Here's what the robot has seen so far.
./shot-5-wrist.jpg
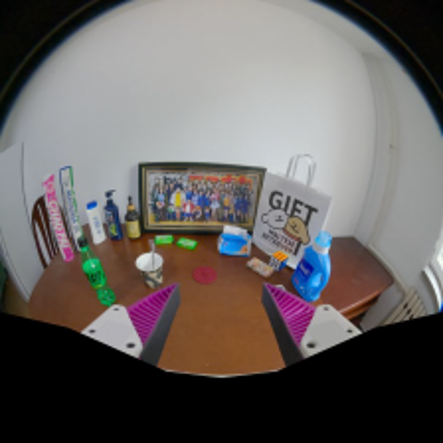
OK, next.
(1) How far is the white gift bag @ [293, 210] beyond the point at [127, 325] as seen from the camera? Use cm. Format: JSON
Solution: {"result_cm": 56.3}
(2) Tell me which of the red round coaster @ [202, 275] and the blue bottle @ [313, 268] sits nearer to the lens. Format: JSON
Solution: {"result": "blue bottle"}
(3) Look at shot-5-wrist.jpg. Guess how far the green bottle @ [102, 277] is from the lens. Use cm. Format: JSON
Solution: {"result_cm": 38.0}
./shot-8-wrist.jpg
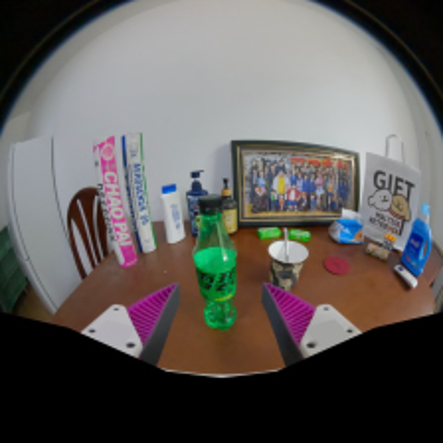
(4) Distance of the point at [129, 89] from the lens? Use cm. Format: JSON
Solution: {"result_cm": 57.7}
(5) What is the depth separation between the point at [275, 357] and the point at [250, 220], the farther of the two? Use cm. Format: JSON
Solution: {"result_cm": 48.5}
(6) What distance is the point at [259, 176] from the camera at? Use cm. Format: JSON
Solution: {"result_cm": 66.5}
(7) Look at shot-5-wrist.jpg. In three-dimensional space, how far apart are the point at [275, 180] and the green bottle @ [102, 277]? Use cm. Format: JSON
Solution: {"result_cm": 70.6}
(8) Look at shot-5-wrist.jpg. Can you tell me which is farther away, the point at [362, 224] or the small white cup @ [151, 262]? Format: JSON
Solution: {"result": "point at [362, 224]"}
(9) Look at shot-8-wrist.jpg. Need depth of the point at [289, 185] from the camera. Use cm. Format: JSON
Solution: {"result_cm": 66.0}
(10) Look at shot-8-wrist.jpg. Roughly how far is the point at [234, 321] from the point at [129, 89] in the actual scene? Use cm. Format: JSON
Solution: {"result_cm": 102.8}
